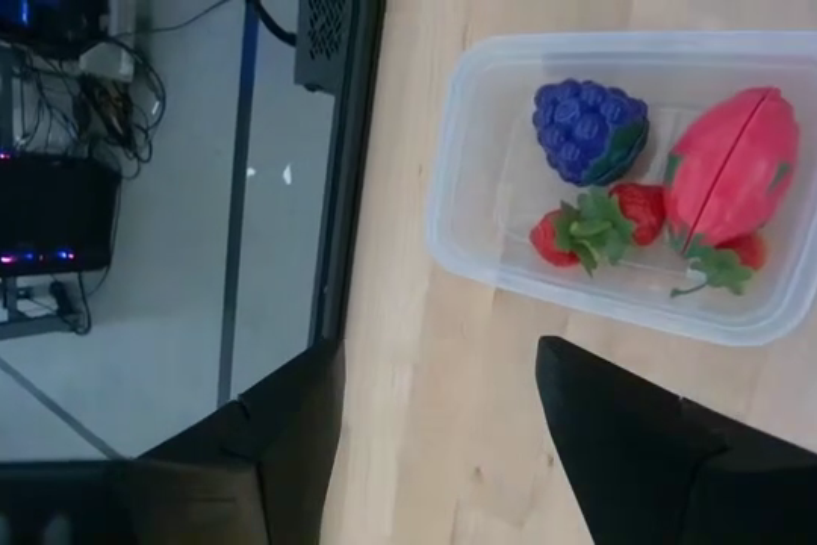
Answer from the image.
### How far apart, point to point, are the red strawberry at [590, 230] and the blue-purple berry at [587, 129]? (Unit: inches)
About 1.9 in, straight-line.

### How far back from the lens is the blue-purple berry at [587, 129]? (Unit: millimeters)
About 223 mm from the camera.

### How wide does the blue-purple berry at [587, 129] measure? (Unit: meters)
My estimate is 0.049 m.

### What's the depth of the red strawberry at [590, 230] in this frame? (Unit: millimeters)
Roughly 239 mm from the viewpoint.

